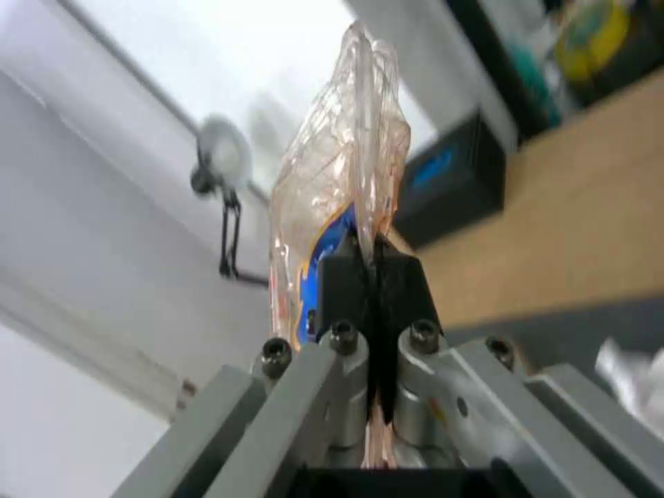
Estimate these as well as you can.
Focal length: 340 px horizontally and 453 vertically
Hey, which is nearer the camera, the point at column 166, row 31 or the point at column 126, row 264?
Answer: the point at column 166, row 31
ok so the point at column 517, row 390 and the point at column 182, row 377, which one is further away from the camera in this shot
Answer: the point at column 182, row 377
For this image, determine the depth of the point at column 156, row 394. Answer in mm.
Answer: 1026 mm
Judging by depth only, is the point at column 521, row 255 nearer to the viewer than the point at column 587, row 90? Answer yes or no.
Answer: yes
